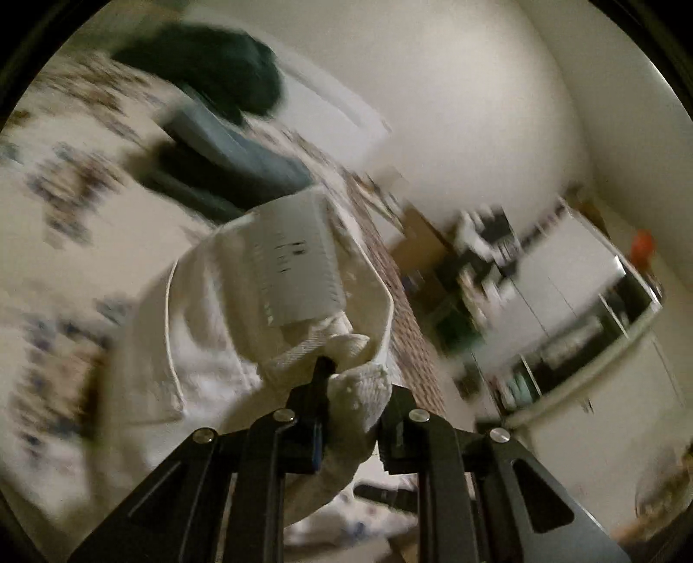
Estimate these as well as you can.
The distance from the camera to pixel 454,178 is 2.18 meters.
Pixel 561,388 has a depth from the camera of 1.87 meters.
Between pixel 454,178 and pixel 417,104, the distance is 0.79 meters.
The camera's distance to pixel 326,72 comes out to 1.40 meters.
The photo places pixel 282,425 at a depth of 0.07 meters.
